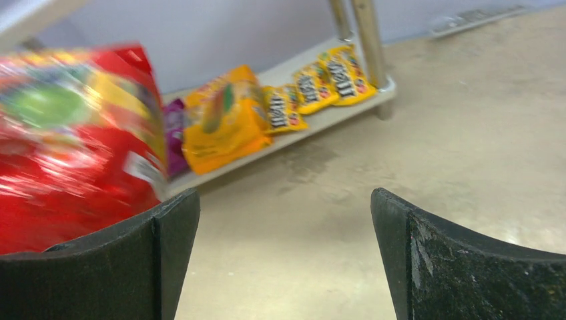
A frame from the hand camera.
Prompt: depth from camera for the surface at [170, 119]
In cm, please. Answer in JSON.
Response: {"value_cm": 49.2}

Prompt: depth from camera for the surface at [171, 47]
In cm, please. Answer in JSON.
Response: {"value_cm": 74.2}

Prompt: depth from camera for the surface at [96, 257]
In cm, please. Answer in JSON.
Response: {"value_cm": 6.9}

